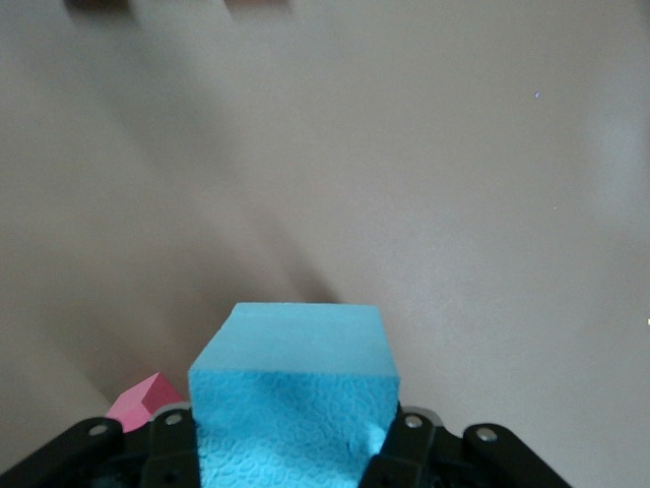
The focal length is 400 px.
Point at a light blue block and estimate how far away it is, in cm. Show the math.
Location: (295, 383)
Edges: (190, 395), (397, 395)
Apparent span = 397 − 190 = 207 px
Actual span ≈ 5.6 cm
Distance = focal length × actual span ÷ apparent span = 400 × 5.6 ÷ 207 = 10.8 cm
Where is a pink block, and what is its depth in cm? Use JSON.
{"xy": [134, 407], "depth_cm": 41.6}
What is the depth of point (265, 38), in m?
0.39
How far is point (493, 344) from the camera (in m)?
0.50
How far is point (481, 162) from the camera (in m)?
0.44
